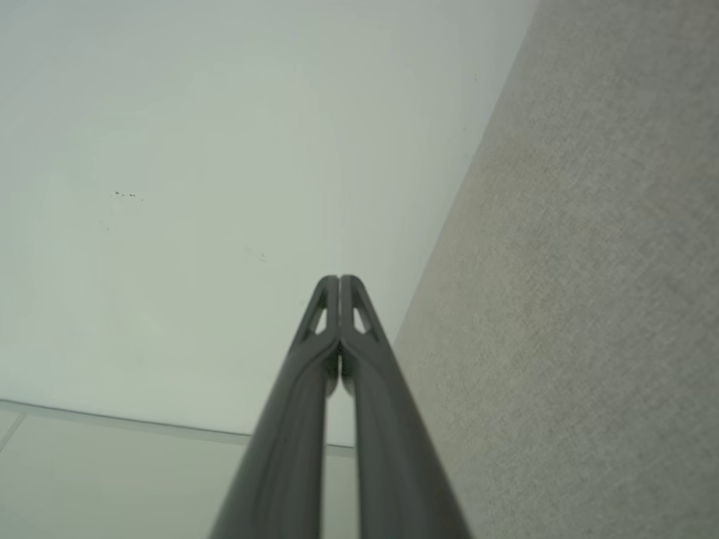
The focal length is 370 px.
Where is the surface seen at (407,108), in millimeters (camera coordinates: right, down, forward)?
(69, -237, 539)

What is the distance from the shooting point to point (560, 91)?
9.53 inches

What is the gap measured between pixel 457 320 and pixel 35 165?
710 millimetres

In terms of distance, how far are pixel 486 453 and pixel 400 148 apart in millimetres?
449

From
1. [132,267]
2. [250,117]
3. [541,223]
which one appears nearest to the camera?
[541,223]

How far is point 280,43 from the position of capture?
0.487 metres

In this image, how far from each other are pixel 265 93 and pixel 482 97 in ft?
1.033

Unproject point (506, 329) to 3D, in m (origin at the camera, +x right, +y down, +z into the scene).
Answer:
(0.101, 0.041, 0.258)

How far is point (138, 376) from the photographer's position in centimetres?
87.7

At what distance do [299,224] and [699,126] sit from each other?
561 millimetres

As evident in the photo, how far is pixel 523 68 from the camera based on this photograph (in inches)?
11.71

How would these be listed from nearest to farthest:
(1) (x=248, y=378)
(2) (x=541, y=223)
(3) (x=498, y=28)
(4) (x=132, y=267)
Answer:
(2) (x=541, y=223), (3) (x=498, y=28), (4) (x=132, y=267), (1) (x=248, y=378)

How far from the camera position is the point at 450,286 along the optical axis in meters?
0.368

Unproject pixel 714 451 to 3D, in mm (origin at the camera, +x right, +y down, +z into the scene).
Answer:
(126, 64, 130)

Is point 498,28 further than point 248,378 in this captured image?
No

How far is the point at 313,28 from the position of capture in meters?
0.476

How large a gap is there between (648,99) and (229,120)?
52.1 cm

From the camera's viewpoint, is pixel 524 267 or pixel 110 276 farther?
pixel 110 276

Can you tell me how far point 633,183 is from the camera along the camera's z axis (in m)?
0.176

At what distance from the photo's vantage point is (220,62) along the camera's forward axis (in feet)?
1.634

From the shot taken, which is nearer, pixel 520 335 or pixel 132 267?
pixel 520 335

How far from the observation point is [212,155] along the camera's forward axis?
0.574 meters

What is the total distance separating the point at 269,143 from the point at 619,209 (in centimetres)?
49.9
